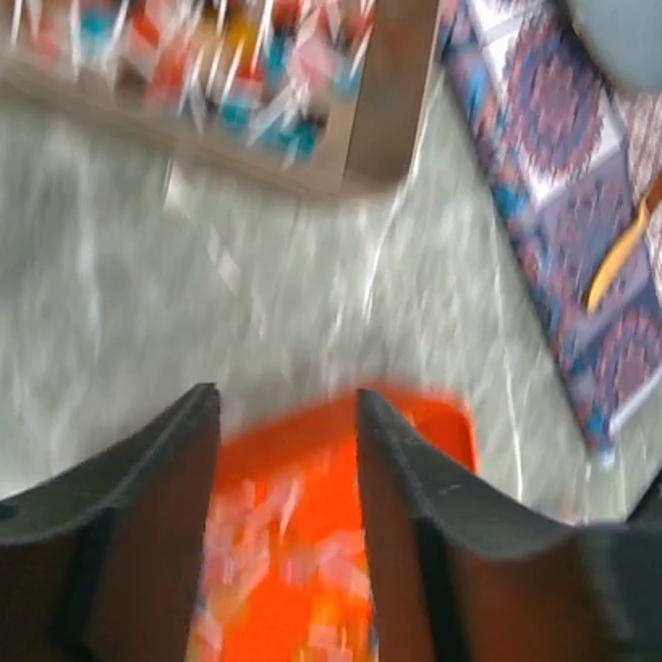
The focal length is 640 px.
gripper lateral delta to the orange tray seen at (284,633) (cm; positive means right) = -1
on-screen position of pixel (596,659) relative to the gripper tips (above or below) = below
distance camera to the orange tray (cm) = 34
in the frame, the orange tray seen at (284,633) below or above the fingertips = below
